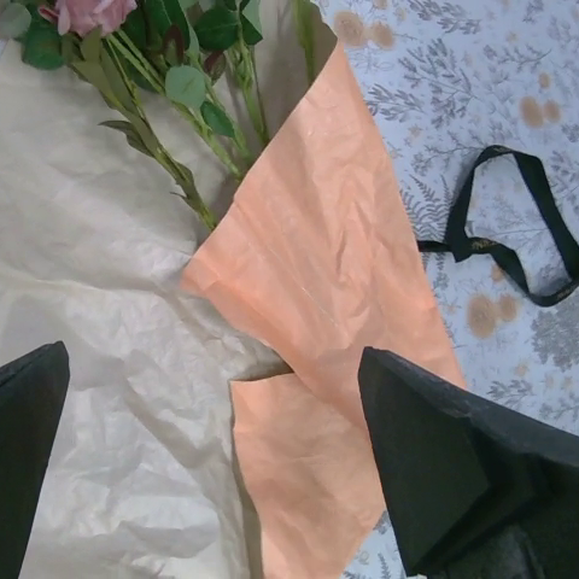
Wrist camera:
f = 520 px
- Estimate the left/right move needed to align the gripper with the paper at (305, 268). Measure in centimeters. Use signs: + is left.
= -6.7
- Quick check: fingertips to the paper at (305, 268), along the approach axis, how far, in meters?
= 0.190
